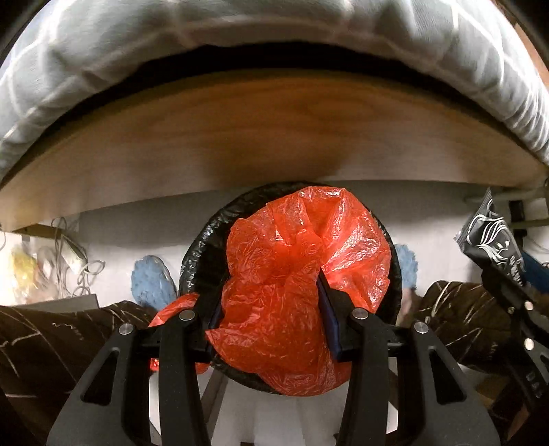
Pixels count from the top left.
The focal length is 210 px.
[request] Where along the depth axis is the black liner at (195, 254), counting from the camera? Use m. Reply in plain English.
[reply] Seen from the camera, the black liner at (195, 254) lies at a depth of 0.235 m.
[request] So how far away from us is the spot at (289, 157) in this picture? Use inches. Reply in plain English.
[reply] From the viewpoint of this photo, the spot at (289, 157) is 7.2 in away.
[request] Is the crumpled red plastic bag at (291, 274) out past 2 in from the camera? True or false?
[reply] true
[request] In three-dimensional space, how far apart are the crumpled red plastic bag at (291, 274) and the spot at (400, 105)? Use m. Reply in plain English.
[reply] The crumpled red plastic bag at (291, 274) and the spot at (400, 105) are 0.127 m apart.
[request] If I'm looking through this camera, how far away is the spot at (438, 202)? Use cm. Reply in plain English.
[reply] In camera coordinates, the spot at (438, 202) has a depth of 52.3 cm.
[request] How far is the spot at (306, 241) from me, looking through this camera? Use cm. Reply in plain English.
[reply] From where the picture was taken, the spot at (306, 241) is about 11.0 cm away.
